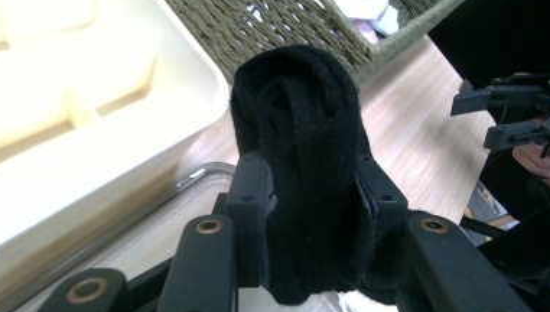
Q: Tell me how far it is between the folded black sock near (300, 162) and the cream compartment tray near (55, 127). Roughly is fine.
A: ~177 mm
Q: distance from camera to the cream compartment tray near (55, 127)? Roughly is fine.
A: ~189 mm
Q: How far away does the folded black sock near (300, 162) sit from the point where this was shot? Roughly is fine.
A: ~83 mm
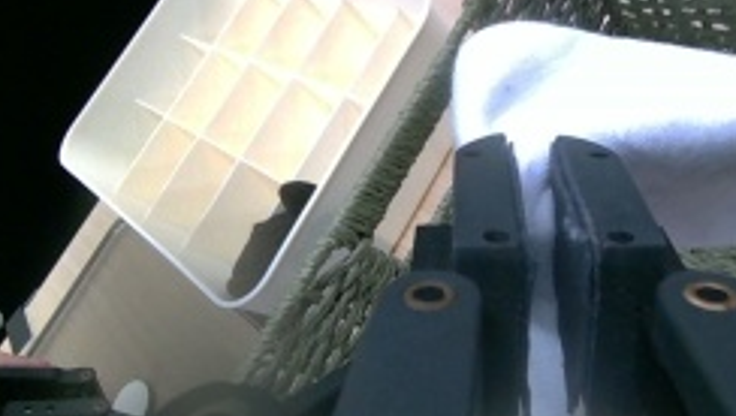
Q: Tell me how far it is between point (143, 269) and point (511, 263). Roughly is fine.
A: ~494 mm
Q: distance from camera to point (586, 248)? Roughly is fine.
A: ~77 mm
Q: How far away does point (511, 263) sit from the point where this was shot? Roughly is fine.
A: ~77 mm
